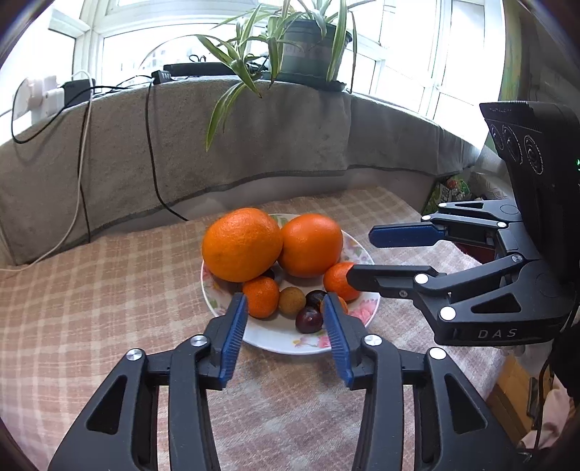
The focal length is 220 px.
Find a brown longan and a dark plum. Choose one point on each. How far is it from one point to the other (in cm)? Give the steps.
Brown longan: pixel (292, 301), depth ≈ 19.1 cm
Dark plum: pixel (309, 320), depth ≈ 17.7 cm
Difference in the image plane ≈ 1.9 cm
Depth difference = 19.1 - 17.7 = 1.4 cm
Total distance = √(difference in the image plane² + depth difference²) = √(1.9² + 1.4²) = 2.4 cm
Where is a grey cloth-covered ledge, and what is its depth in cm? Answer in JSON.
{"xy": [181, 152], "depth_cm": 26.0}
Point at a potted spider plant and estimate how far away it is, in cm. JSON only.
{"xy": [308, 51], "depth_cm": 24.9}
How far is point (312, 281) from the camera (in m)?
0.241
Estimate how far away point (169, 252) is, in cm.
25.3
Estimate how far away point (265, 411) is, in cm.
13.5
